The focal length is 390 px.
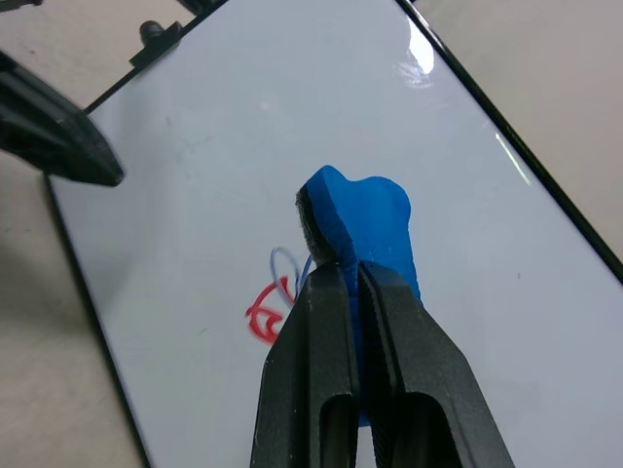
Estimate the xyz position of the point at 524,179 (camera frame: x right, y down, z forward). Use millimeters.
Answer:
(96, -24, 167)

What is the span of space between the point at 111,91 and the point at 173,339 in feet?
0.492

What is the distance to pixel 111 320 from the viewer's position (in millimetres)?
200

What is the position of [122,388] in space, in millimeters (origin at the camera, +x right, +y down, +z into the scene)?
(-90, 76, 186)

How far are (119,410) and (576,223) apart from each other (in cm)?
22.5

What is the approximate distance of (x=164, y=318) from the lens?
19.6 cm

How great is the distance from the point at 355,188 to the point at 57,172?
124 mm

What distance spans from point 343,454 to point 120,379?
0.541 feet

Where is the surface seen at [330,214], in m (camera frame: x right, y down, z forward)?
(0.007, -0.006, 0.112)

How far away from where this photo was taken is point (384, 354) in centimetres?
6.5

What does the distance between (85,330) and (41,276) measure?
3.4 cm

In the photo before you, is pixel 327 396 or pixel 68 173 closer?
pixel 327 396

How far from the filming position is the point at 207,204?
7.99 inches

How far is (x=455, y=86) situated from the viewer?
0.597 feet

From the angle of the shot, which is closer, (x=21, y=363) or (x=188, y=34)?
(x=21, y=363)

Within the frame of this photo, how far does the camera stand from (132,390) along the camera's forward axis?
19.1 cm

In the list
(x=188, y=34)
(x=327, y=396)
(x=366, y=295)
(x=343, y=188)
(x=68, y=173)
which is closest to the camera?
(x=327, y=396)

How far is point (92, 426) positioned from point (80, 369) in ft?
0.087

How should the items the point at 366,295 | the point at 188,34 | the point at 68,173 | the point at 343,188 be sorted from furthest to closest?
the point at 188,34 > the point at 68,173 > the point at 343,188 > the point at 366,295

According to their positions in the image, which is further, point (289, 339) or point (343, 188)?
point (343, 188)

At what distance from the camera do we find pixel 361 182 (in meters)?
0.123

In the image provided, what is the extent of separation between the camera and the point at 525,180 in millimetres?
167

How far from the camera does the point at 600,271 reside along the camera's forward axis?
15.7 centimetres
